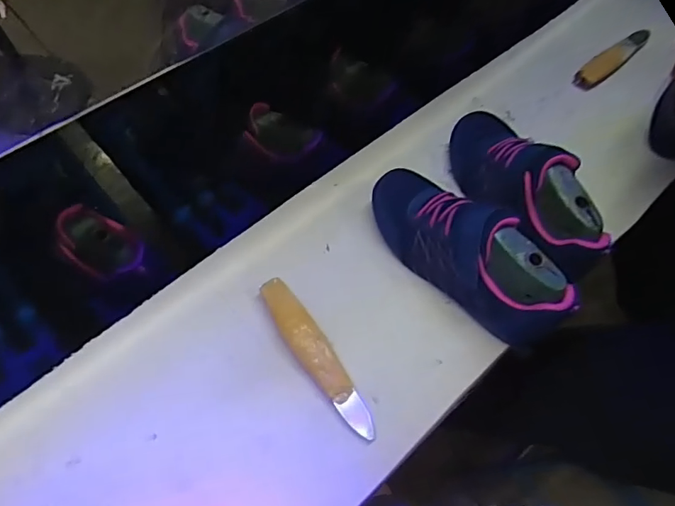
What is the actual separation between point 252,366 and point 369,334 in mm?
112

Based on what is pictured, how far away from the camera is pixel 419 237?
513 millimetres

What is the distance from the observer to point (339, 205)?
0.572 m

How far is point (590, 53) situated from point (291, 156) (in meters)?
0.449

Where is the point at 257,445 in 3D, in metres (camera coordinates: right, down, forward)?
(-0.066, 0.159, 0.427)

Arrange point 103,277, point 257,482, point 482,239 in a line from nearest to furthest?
1. point 257,482
2. point 482,239
3. point 103,277

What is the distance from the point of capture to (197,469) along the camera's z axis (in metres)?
0.417

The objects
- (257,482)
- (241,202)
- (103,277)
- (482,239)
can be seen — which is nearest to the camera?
(257,482)

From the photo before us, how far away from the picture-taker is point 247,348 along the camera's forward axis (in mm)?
471

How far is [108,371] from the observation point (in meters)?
0.443

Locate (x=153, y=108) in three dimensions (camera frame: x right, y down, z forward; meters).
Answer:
(-0.233, -0.183, 0.643)

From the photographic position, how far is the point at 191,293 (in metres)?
0.498

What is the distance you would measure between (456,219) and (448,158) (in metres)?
0.161

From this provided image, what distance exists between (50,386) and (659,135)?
0.723 m

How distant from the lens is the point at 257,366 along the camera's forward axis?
460mm

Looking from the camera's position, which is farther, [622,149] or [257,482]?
[622,149]

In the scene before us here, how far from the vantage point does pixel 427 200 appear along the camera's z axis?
0.525 metres

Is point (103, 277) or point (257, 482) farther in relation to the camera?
point (103, 277)

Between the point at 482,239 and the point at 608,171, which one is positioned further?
the point at 608,171

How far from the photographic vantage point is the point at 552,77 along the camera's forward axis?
2.368ft

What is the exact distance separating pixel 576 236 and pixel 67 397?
1.564 ft

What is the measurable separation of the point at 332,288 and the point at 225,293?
10.6cm

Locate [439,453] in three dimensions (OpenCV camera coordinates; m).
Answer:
(0.202, 0.403, 1.061)
